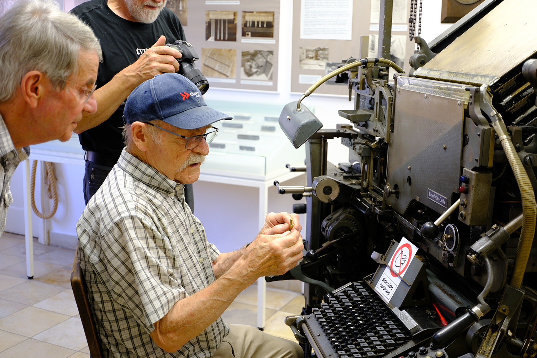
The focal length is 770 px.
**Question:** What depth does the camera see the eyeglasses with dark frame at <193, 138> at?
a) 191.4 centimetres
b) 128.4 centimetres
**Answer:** a

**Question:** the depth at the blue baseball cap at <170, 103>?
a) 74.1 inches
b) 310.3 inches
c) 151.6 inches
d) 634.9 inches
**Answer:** a

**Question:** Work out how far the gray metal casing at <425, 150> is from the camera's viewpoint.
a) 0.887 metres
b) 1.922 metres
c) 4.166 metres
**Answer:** b

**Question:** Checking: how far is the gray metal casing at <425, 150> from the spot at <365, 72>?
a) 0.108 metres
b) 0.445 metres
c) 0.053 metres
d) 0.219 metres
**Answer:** b

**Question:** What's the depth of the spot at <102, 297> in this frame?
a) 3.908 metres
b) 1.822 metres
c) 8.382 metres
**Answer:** b

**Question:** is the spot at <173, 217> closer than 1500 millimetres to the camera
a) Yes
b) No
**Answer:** b

